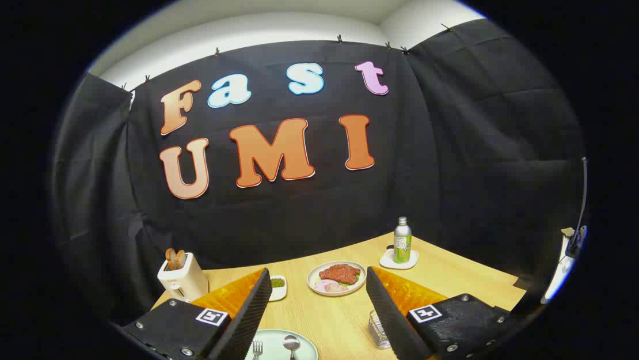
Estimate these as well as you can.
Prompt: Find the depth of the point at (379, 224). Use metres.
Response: The depth is 0.961m.

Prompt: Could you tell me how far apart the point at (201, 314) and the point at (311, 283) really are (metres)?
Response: Roughly 0.569m in a straight line.

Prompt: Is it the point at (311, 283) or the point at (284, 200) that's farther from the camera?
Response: It's the point at (284, 200).

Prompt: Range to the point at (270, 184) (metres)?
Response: 0.842m, roughly.

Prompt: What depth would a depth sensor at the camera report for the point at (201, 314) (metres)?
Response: Approximately 0.053m.

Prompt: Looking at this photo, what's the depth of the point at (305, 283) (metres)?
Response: Roughly 0.554m.

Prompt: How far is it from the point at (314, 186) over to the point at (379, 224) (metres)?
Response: ~0.431m

